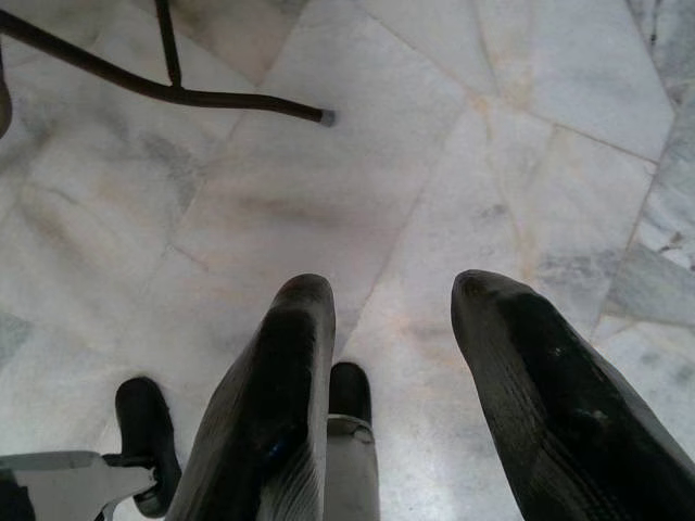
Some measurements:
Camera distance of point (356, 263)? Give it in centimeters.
67.2
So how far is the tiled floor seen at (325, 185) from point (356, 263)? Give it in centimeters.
13.5
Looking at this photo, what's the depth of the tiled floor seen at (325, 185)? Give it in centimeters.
69.5
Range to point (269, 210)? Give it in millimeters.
692
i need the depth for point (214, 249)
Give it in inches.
27.0
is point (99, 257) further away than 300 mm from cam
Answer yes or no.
Yes.
